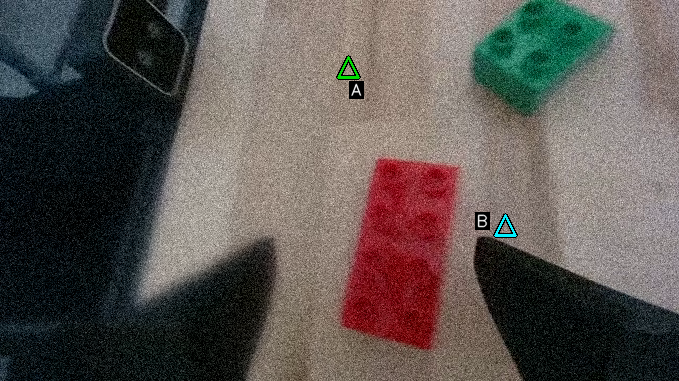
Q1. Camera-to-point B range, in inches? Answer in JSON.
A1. {"value_in": 5.0}

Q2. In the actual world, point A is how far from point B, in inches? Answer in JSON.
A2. {"value_in": 4.0}

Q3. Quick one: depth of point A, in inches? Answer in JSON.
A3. {"value_in": 6.7}

